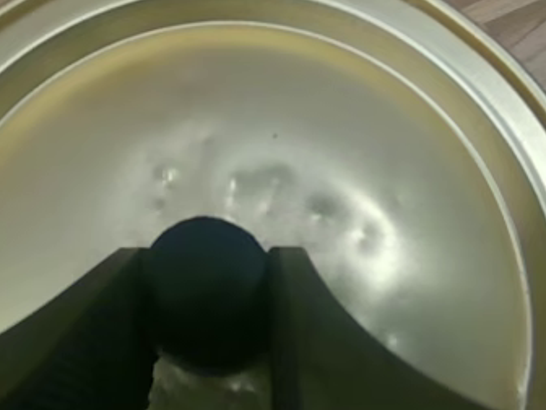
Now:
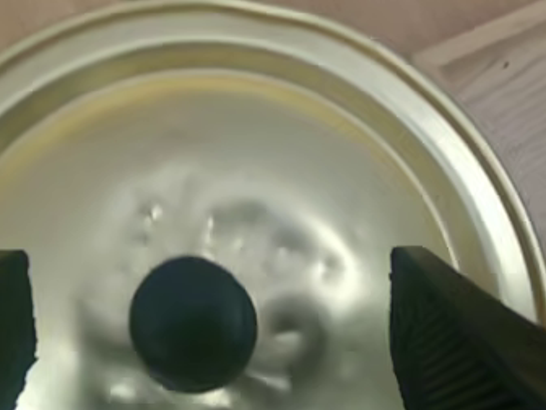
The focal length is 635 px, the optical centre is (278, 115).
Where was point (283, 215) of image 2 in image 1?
[314, 178]
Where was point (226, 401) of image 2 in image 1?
[251, 385]
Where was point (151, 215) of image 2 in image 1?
[166, 179]
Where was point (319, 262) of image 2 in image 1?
[355, 229]
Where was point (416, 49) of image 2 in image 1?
[458, 6]
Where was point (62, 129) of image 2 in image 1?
[69, 88]
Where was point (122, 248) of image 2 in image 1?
[134, 214]
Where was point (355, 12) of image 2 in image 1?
out of view
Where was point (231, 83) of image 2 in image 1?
[254, 35]
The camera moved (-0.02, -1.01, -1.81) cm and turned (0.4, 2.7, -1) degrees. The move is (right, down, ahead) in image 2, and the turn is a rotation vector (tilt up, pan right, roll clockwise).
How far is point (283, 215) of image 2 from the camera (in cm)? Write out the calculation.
In image 1: (314, 178)
Lens distortion: small
Corrected for the turn = (314, 178) rotated by (-0.4, -2.7, 1) degrees = (283, 183)
Disparity in y = 183 - 215 = -32 px
Pixels from centre = 183 - 115 = 68 px
Depth = (focal length · move down - pixels from centre · move ahead) / disparity = (635 · (-1.01) - 68 · (-1.81)) / (-32) = (-641.35 - (-123.08)) / (-32) = -518.27 / (-32) = 16.2 cm
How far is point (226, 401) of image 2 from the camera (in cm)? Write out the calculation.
In image 1: (251, 385)
Lens distortion: small
Corrected for the turn = (251, 385) rotated by (-0.4, -2.7, 1) degrees = (216, 390)
Disparity in y = 390 - 401 = -11 px
Pixels from centre = 390 - 115 = 275 px
Depth = (focal length · move down - pixels from centre · move ahead) / disparity = (635 · (-1.01) - 275 · (-1.81)) / (-11) = (-641.35 - (-497.75)) / (-11) = -143.6 / (-11) = 13.1 cm
